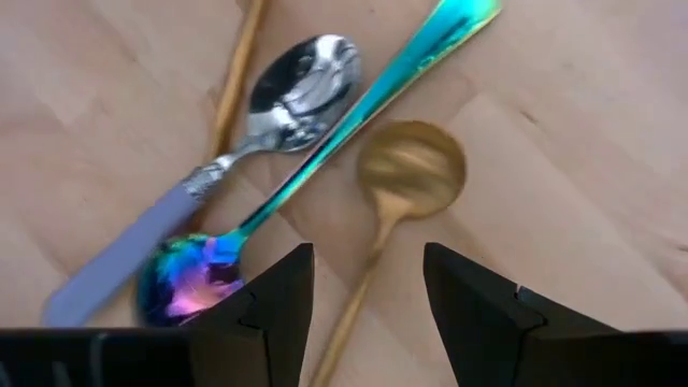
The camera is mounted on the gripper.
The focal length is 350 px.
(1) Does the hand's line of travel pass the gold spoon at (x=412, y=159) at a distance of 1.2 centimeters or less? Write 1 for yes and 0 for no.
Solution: 0
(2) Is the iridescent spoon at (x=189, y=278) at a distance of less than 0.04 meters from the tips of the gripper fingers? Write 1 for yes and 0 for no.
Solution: 0
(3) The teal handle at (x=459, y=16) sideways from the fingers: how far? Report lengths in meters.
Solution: 0.032 meters to the right
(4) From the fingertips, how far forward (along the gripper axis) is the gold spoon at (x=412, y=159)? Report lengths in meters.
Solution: ~0.033 meters
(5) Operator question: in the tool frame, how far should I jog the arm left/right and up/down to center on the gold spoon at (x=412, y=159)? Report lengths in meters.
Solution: 0.016 meters to the right, 0.022 meters up
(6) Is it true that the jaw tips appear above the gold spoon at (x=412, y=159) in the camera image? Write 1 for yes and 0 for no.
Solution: 0
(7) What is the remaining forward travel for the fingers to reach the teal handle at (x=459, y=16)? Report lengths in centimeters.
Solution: ~4.5 centimeters
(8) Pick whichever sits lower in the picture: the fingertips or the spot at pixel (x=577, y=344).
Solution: the spot at pixel (x=577, y=344)
